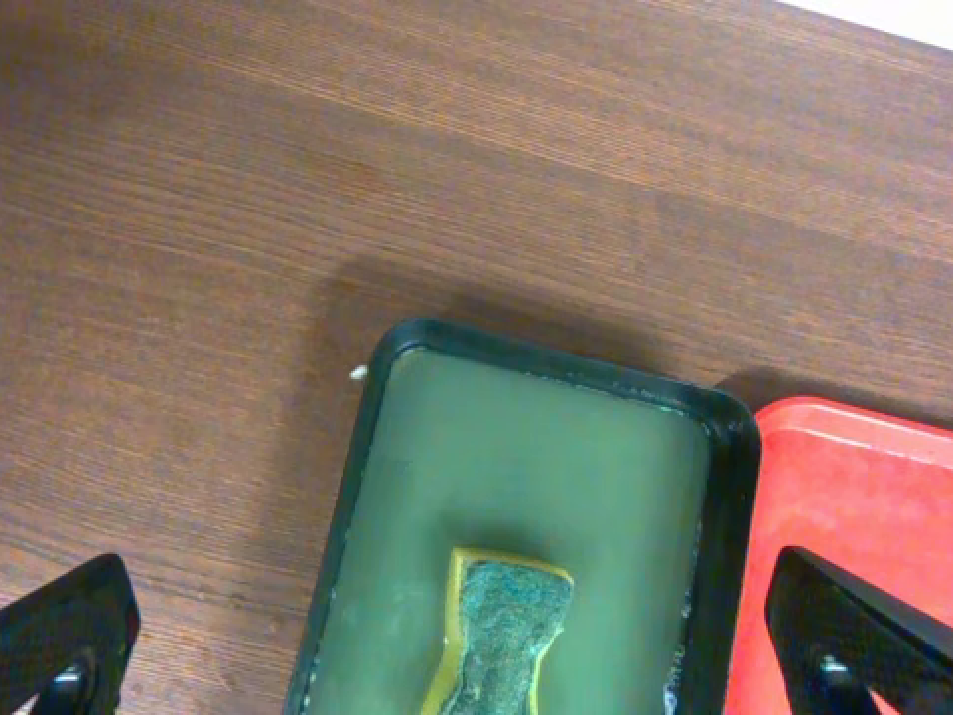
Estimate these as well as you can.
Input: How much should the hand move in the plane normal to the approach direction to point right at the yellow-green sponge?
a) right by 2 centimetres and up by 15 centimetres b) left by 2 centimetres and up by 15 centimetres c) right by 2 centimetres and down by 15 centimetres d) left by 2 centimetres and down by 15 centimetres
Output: c)
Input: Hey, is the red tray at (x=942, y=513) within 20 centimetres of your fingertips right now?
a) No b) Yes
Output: a)
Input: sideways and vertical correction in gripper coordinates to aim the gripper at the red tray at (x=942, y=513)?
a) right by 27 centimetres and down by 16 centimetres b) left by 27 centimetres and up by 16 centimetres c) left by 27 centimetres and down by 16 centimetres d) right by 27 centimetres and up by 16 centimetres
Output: a)
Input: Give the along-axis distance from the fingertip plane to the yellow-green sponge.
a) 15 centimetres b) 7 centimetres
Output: a)
